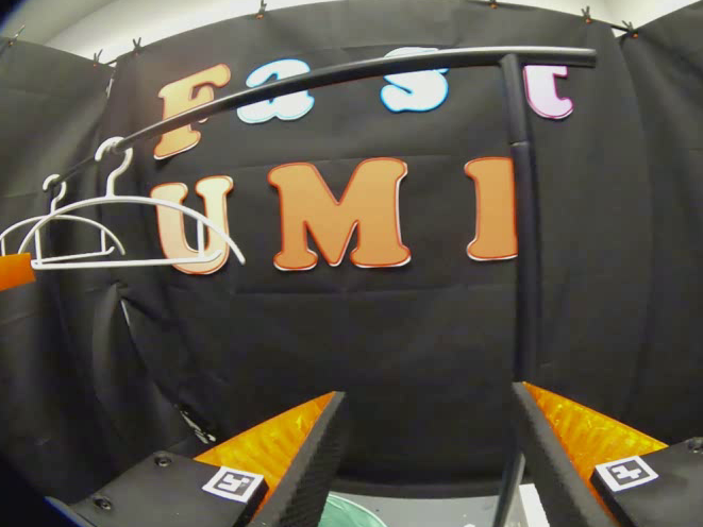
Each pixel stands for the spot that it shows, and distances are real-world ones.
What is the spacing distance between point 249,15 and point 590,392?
6.249 ft

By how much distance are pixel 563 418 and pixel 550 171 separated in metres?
0.90

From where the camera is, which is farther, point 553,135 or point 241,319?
point 241,319

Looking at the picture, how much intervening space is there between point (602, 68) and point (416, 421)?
4.831 feet

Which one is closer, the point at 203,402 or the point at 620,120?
the point at 620,120

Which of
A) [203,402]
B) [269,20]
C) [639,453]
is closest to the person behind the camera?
[639,453]

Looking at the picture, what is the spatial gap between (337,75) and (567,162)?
827mm

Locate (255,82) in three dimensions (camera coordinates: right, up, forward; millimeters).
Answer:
(-331, 627, 897)

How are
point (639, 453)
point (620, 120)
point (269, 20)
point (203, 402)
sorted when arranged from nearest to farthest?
point (639, 453) < point (620, 120) < point (269, 20) < point (203, 402)

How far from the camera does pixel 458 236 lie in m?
0.85

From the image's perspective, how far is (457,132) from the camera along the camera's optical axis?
81.6 centimetres

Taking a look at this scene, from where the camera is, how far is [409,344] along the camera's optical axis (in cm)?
91.4

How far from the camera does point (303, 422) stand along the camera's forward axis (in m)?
0.12

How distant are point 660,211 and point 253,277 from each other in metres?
1.25

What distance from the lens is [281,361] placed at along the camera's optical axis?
0.99m

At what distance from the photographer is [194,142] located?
930 mm

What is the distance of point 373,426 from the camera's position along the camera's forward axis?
98.6 centimetres

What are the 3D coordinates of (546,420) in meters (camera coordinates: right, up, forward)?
(0.069, -0.069, 0.099)

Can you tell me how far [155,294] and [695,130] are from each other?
182.8 cm

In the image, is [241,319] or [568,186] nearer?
[568,186]

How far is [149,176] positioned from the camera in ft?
3.17

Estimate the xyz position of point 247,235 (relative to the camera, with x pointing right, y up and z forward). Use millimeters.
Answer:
(-302, 87, 940)

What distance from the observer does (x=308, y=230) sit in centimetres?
92.0
